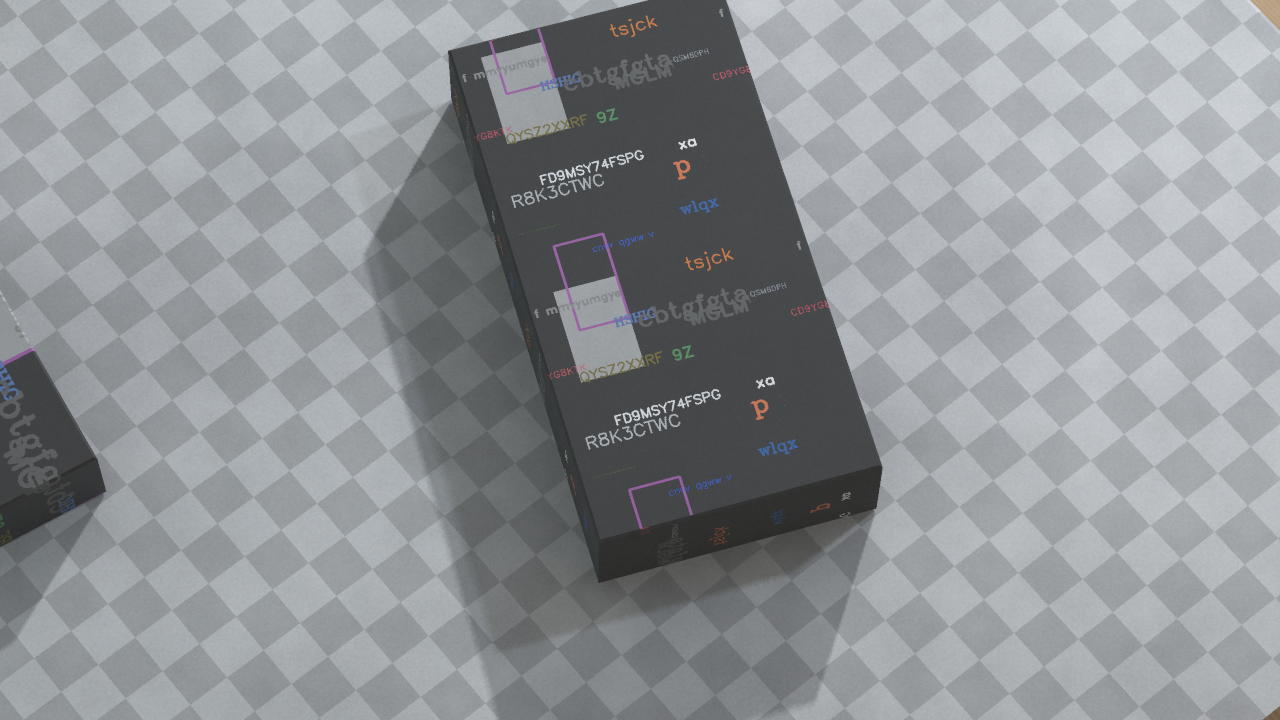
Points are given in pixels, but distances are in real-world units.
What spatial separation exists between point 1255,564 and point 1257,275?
0.10 metres

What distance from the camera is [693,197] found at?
139.0cm

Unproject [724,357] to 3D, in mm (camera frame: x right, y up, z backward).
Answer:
(26, 1, -1369)

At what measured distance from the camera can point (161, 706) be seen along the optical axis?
1.36 m

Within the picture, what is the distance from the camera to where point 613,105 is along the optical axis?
140.3 centimetres

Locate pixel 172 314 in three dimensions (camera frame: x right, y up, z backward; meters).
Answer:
(-0.148, 0.014, -1.412)

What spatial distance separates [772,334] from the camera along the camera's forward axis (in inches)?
54.01

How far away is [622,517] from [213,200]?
18.2 centimetres

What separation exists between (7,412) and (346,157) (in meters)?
0.14

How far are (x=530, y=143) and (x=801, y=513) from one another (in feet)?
0.47

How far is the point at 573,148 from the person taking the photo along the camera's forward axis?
1.40m

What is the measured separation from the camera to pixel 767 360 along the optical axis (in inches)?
53.88

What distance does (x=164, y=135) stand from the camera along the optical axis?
4.714 ft

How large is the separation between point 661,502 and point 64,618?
18.8 centimetres

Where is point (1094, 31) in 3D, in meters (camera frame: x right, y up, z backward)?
(0.148, 0.107, -1.454)

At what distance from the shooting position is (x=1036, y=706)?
53.64 inches

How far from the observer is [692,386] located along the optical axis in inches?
53.74

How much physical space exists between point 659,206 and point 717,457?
0.09m
